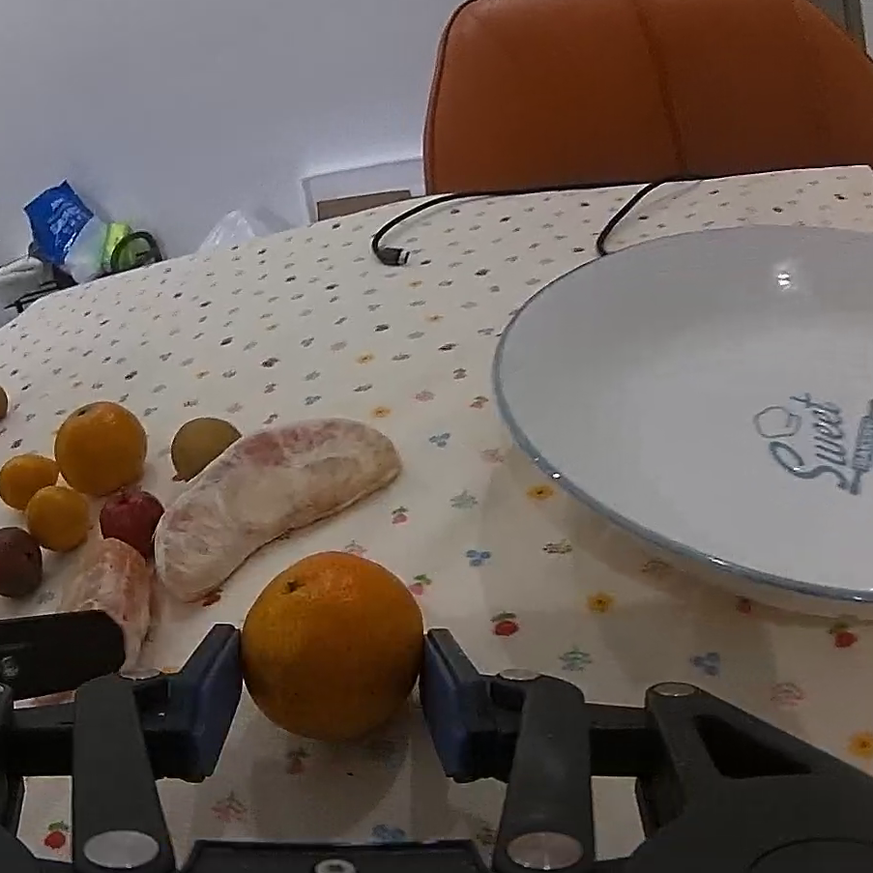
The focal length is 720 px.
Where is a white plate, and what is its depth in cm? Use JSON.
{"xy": [816, 413], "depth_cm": 20.3}
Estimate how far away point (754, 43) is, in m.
0.484
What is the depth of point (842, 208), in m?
0.345
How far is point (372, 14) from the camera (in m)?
1.418
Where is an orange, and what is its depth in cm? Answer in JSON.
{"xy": [333, 635], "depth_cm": 13.0}
